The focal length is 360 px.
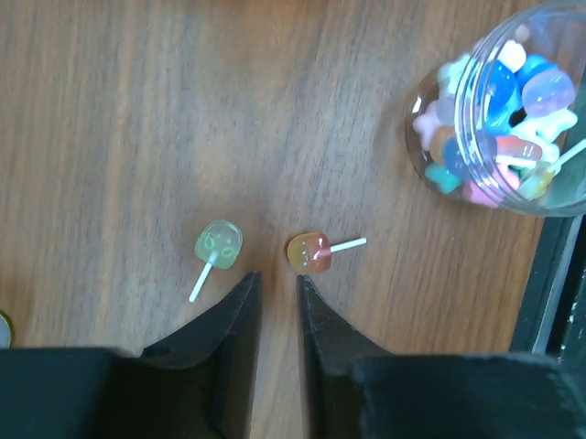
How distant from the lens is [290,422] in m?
0.196

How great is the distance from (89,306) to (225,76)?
0.133 metres

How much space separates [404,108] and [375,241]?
72 millimetres

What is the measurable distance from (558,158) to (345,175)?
0.100 metres

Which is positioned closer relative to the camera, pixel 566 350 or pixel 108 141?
pixel 108 141

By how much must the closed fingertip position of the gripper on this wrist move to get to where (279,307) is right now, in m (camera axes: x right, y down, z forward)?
(-0.002, 0.021, 0.041)

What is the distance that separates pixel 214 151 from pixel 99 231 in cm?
6.9

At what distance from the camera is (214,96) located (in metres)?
0.174

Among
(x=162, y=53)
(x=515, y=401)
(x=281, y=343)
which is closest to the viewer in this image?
(x=515, y=401)

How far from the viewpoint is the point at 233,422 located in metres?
0.080

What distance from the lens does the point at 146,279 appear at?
17.9 centimetres

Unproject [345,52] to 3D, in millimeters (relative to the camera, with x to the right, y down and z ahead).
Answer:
(24, -87, 181)

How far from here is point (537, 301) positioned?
0.209m

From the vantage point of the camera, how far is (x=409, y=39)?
0.605 feet

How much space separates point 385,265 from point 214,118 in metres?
0.117

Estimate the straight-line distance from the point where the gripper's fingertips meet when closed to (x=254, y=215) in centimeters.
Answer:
4.7

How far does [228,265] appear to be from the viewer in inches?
6.90

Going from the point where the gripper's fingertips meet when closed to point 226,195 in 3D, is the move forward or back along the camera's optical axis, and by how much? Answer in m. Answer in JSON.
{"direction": "forward", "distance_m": 0.032}

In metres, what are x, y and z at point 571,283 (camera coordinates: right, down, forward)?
(0.163, 0.037, 0.211)

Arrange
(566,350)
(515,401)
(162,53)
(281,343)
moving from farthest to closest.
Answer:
(566,350) → (281,343) → (162,53) → (515,401)

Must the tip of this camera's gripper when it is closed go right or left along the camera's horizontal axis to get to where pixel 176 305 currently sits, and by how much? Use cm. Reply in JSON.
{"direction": "left", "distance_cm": 5.5}

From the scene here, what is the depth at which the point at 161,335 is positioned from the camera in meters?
0.182

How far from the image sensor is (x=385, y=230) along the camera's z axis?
193 millimetres

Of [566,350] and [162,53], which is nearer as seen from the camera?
[162,53]

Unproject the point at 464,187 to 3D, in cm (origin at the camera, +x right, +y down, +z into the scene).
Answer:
(8.0, -1.7, 17.2)

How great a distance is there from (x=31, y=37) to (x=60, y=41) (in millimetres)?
12
